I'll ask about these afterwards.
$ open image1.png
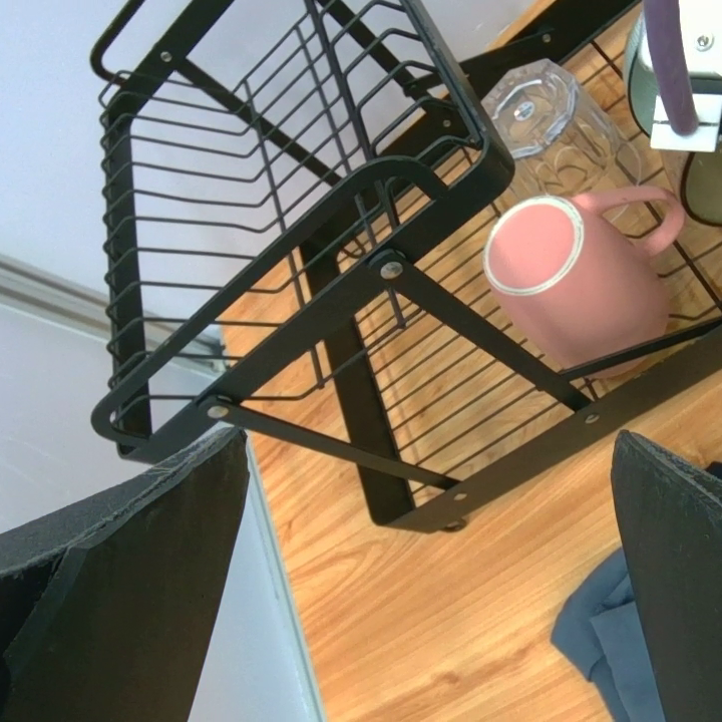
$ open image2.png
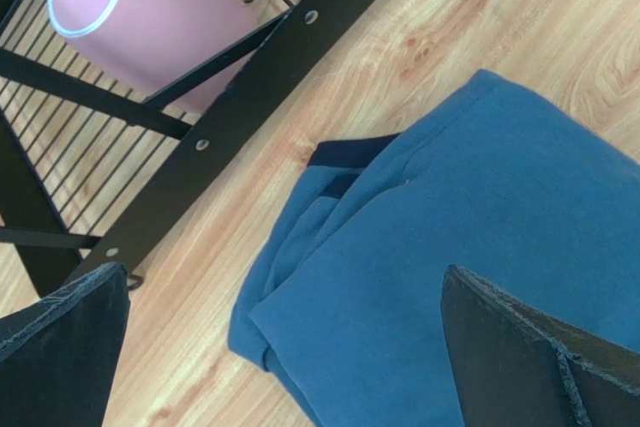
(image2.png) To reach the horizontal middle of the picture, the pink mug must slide right.
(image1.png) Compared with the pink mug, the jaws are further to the left in the image.
